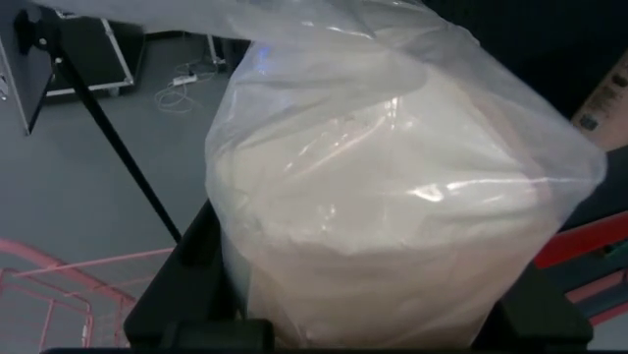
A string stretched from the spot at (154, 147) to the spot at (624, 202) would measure 2.08 metres.
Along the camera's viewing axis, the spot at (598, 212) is 0.44 metres out.
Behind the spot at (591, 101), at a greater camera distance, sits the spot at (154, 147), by 1.43 metres.
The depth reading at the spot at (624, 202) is 0.45 metres.
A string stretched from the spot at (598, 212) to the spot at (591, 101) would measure 0.21 metres.
